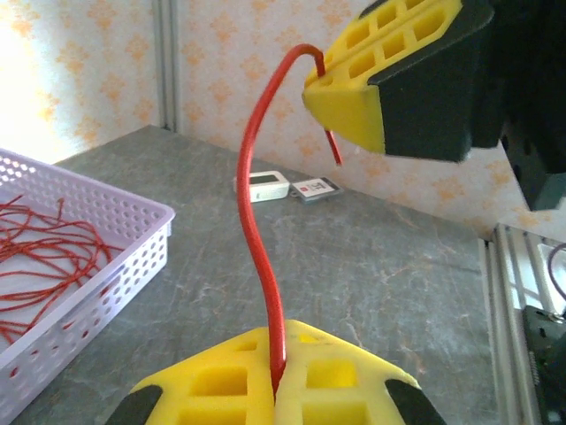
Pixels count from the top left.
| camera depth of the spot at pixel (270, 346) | 7.3 cm. |
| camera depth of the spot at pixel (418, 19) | 11.7 cm. |
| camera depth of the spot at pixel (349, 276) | 46.7 cm. |
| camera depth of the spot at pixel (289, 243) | 50.6 cm. |
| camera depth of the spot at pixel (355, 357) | 7.1 cm. |
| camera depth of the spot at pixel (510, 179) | 59.3 cm. |
